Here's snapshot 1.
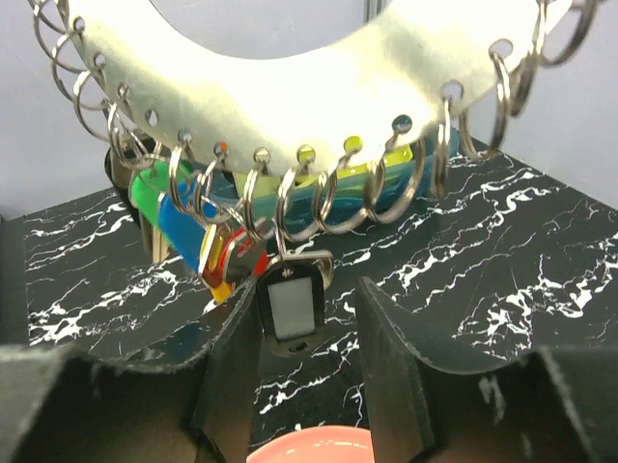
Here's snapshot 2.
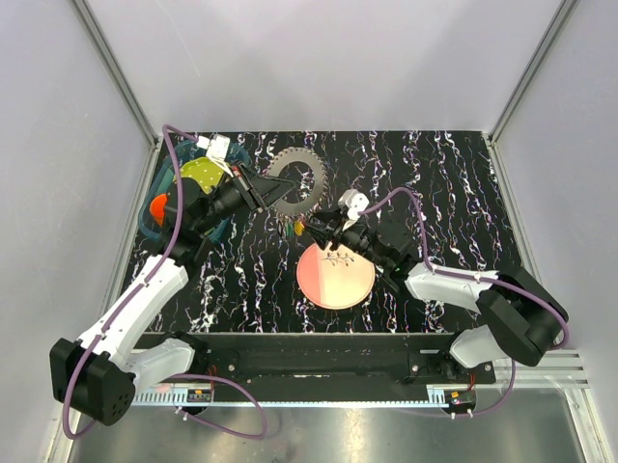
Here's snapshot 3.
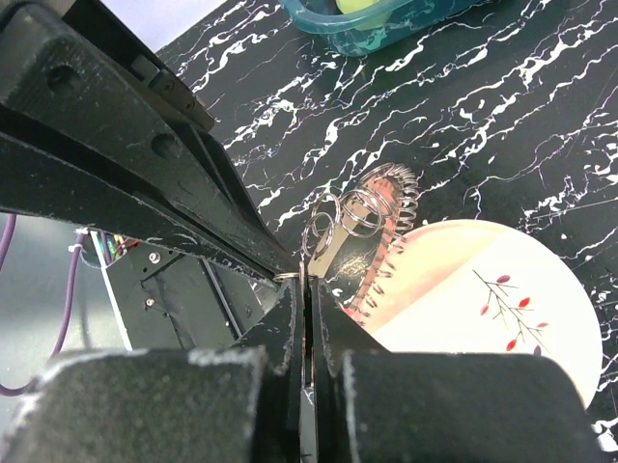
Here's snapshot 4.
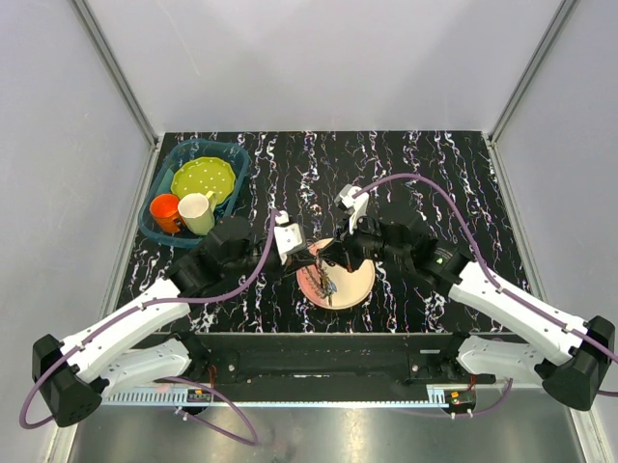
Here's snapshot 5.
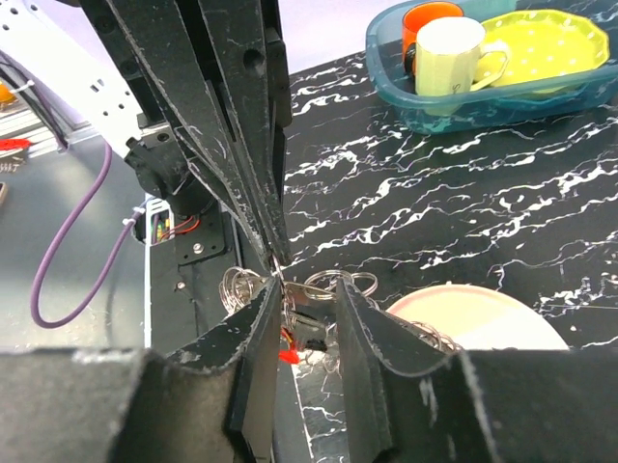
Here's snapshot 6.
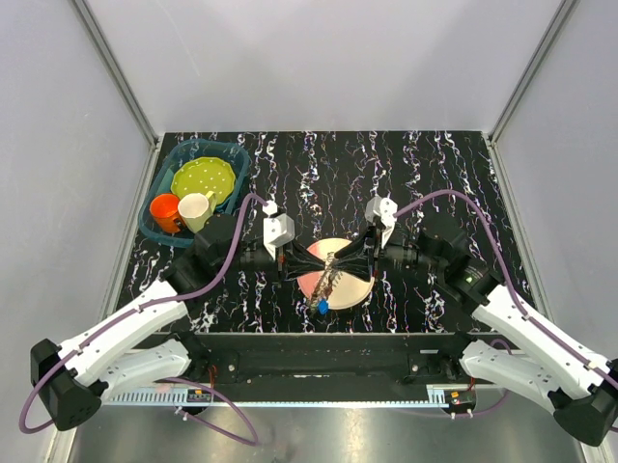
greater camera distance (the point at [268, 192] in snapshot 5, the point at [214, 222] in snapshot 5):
The point at [214, 222] in snapshot 5.
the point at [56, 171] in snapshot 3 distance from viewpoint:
106 millimeters.
